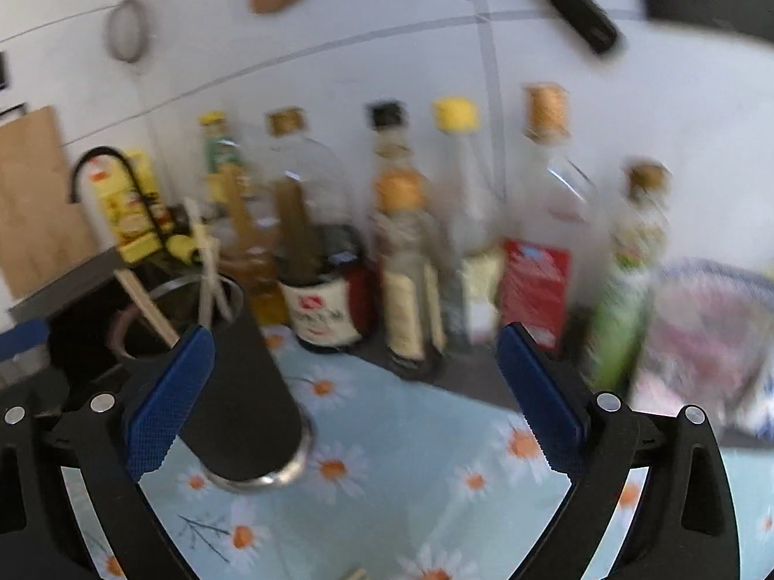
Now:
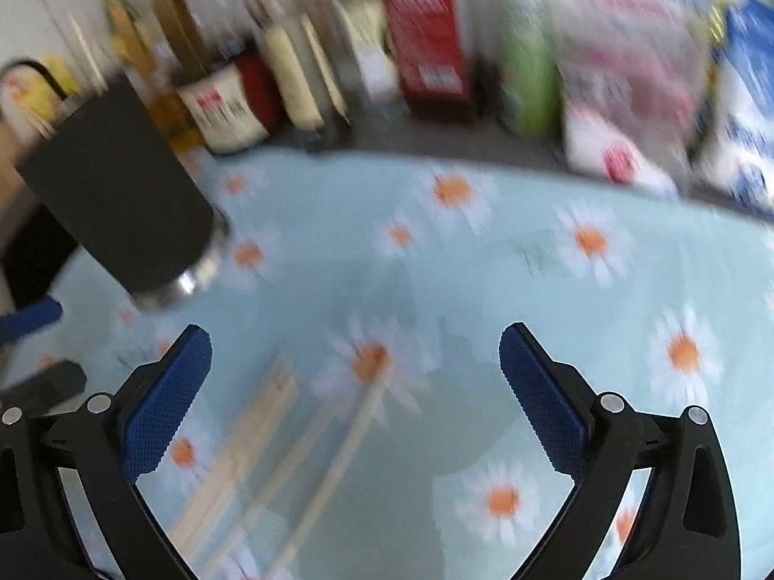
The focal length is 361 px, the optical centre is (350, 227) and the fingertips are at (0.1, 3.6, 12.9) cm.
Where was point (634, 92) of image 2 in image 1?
[697, 374]
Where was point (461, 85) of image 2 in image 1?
[553, 343]
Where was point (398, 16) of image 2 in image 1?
[515, 275]
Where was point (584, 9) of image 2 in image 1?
[679, 301]
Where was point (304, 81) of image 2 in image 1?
[414, 323]
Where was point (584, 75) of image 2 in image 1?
[661, 358]
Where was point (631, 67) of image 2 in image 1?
[701, 353]
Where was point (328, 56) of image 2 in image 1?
[440, 299]
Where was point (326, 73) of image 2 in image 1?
[435, 315]
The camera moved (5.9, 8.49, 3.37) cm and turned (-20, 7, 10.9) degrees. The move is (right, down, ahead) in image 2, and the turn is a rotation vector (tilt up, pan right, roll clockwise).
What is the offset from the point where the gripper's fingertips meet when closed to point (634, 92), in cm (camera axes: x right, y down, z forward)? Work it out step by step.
Match in image 1: (697, 374)
Lens distortion: too large to triangulate
Depth by eye ≈ 16.9 cm
Right of the camera ≈ 18.6 cm
Down from the camera ≈ -8.8 cm
From the fingertips = (right, down, depth) - fingertips = (18.6, -8.8, 16.9) - (0.1, 3.6, 12.9) = (18.5, -12.4, 4.0) cm
Between the fingers? no
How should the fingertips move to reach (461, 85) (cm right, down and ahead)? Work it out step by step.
Match in image 1: (553, 343)
Lens distortion: too large to triangulate
Depth by eye ≈ 26.8 cm
Right of the camera ≈ 9.0 cm
Down from the camera ≈ -11.5 cm
From the fingertips = (right, down, depth) - fingertips = (9.0, -11.5, 26.8) - (0.1, 3.6, 12.9) = (8.9, -15.1, 13.9) cm
Between the fingers? no
